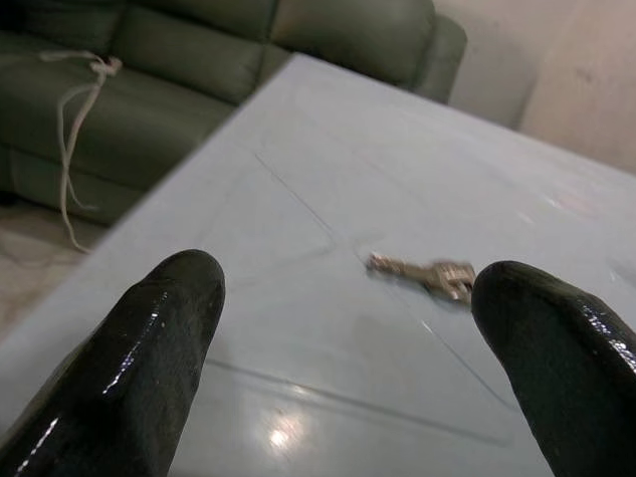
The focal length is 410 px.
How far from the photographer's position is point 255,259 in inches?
7.32

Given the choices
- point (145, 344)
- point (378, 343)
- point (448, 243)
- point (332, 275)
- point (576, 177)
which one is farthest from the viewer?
point (576, 177)

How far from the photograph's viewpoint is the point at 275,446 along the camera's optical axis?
116 mm

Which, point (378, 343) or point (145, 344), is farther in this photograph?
point (378, 343)

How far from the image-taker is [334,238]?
223mm

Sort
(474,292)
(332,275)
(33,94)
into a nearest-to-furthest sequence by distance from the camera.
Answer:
(474,292), (332,275), (33,94)

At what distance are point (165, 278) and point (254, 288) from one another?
9.0 cm

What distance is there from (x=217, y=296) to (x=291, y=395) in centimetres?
5.4

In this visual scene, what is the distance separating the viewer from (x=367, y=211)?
0.267m

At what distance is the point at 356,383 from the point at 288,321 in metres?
0.035

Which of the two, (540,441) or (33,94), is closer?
(540,441)

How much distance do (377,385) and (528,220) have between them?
0.280m

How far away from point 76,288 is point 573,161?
2.615ft

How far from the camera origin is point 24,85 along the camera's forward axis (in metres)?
0.900

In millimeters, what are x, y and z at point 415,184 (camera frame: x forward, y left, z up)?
(344, -83, 46)

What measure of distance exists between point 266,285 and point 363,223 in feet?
0.314

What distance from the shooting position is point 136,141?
0.916 metres

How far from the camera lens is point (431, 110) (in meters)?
0.694

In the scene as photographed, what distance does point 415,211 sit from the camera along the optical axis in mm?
293

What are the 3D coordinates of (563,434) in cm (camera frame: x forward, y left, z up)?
(7.1, -4.4, -3.5)

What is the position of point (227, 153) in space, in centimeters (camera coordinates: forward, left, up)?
(27.5, 6.1, 5.8)

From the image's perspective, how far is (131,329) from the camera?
6.5 cm
